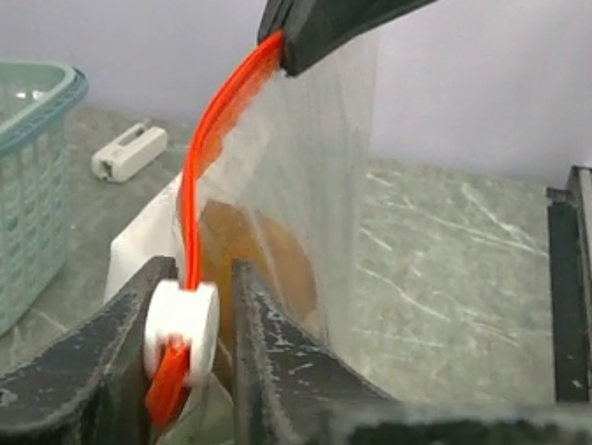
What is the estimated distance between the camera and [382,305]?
1.895ft

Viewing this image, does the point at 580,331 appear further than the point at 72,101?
Yes

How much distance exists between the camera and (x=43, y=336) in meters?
0.515

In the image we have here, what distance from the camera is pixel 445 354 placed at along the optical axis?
0.533 m

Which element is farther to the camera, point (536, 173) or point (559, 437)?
point (536, 173)

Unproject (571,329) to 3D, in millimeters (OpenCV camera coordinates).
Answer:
(219, 85, 575)

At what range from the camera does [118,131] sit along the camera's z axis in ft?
2.760

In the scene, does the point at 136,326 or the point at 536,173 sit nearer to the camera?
the point at 136,326

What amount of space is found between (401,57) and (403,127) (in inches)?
3.45

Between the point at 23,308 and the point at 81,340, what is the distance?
47.2cm

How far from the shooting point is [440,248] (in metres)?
0.657

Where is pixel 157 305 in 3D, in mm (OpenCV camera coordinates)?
(-22, 13, 110)

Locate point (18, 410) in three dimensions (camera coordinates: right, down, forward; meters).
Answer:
(-0.027, 0.019, 0.066)

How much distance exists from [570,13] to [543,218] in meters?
0.216

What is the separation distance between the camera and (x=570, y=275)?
638 mm

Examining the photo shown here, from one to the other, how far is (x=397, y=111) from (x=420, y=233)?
0.212 meters

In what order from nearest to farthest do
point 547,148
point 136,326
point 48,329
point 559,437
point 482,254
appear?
point 559,437
point 136,326
point 48,329
point 482,254
point 547,148

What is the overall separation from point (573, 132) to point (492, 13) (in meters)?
0.165

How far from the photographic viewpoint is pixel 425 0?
217mm

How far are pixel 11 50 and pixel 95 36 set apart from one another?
11.4 cm

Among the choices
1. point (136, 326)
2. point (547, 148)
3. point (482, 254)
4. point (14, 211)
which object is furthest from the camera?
point (547, 148)

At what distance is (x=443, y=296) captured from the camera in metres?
0.593

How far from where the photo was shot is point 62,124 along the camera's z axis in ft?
1.660
